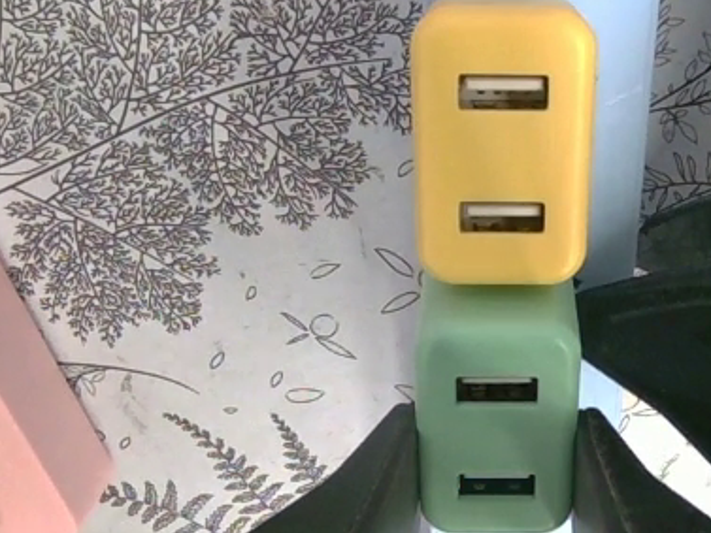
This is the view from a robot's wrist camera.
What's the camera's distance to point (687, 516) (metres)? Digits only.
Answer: 0.086
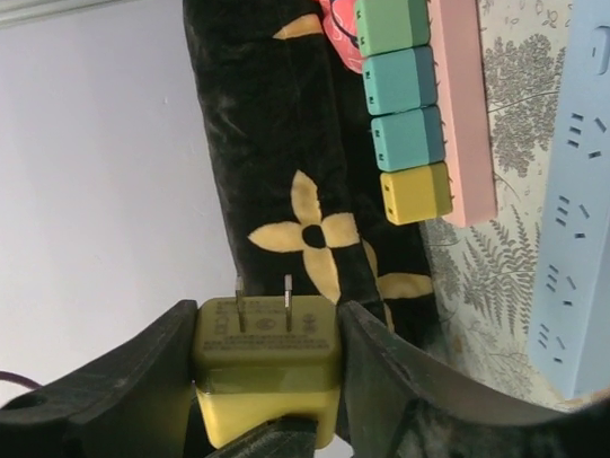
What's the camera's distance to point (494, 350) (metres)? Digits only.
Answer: 0.427
